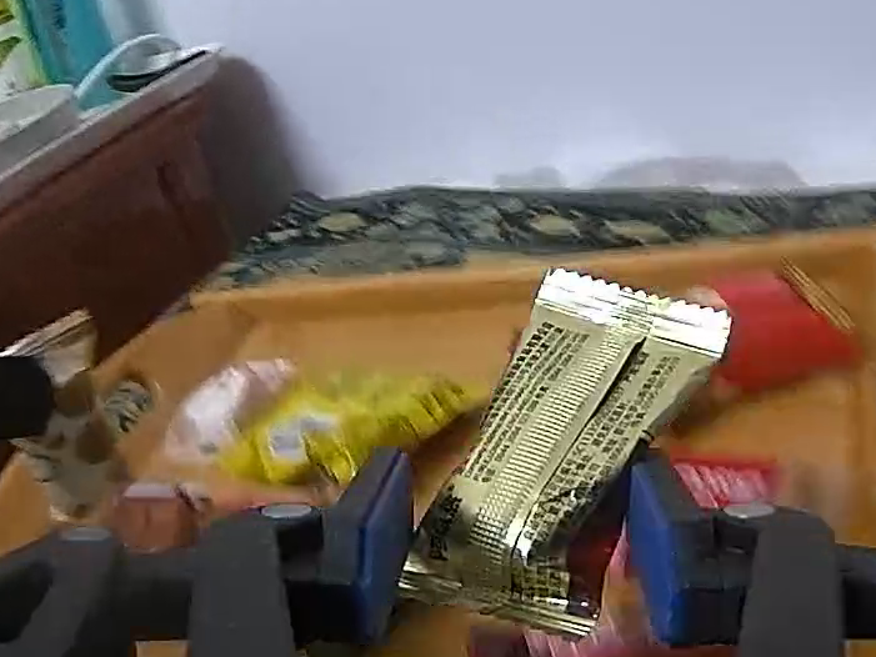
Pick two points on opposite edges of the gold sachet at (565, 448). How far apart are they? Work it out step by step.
Actual size ≈ 5.9 cm
Edges: (486, 615), (642, 290)
Size in the image = √((642 − 486)² + (615 − 290)²) = 361 px
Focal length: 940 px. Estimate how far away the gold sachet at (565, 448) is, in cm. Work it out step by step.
Distance from the camera = focal length × actual size ÷ size in the image = 940 × 5.9 ÷ 361 = 15.4 cm
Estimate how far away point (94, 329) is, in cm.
55.2
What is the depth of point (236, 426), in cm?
36.8
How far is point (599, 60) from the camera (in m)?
0.594
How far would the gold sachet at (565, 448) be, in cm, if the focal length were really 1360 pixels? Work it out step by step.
Distance from the camera = focal length × actual size ÷ size in the image = 1360 × 5.9 ÷ 361 = 22.2 cm
